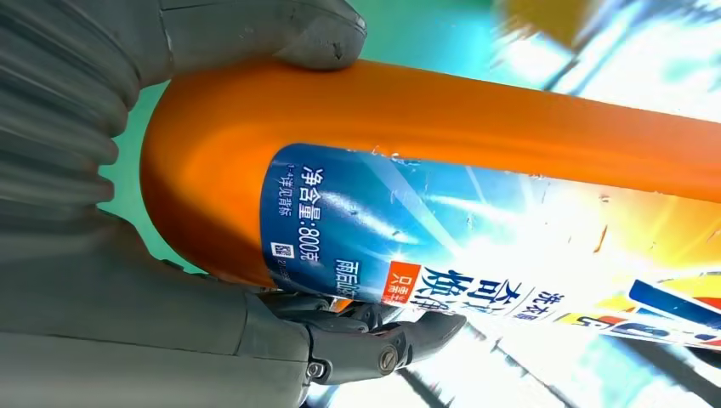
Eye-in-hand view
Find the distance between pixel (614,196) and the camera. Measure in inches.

3.6 inches

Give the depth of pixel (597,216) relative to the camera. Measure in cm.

9.4 centimetres

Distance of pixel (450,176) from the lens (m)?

0.092 metres

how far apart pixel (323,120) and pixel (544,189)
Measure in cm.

5.7 centimetres

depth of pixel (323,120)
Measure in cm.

9.5 centimetres

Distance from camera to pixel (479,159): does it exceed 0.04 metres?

Yes

